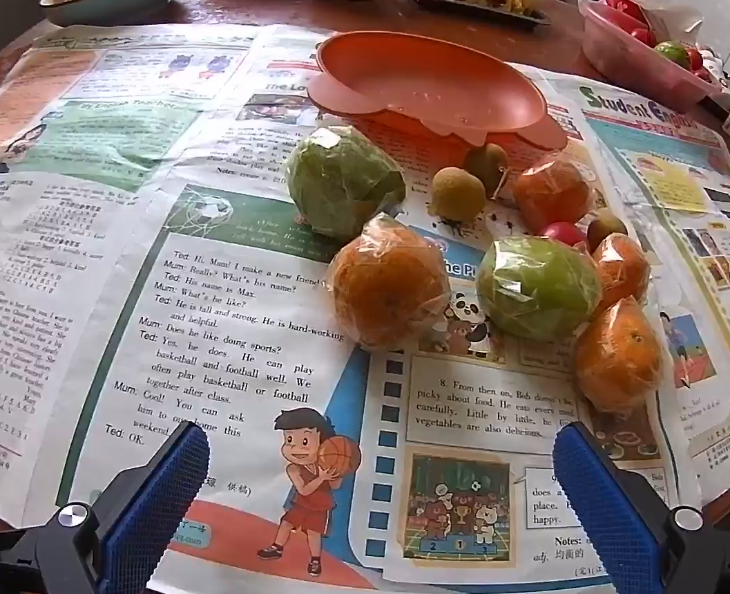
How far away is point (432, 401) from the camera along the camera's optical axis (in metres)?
0.15

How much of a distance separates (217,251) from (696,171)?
0.43m

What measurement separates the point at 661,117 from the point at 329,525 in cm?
48.8

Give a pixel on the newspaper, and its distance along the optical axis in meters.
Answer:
(213, 314), 0.162 meters

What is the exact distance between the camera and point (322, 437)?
141mm

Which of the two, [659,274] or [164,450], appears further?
[659,274]

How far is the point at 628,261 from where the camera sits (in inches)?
6.44

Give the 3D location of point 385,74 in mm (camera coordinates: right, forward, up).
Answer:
(14, 282, 163)

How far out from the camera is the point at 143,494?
0.241ft

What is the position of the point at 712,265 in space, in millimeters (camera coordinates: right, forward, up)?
(255, 237, 26)

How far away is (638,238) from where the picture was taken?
234 millimetres

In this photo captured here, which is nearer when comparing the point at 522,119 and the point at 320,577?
the point at 320,577

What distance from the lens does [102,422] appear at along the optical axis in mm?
130

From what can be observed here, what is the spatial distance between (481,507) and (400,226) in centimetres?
10.4

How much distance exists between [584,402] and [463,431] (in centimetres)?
6.0

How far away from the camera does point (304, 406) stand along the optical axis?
147 millimetres

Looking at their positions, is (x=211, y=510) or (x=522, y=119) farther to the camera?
(x=522, y=119)

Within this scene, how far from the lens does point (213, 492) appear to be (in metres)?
0.12
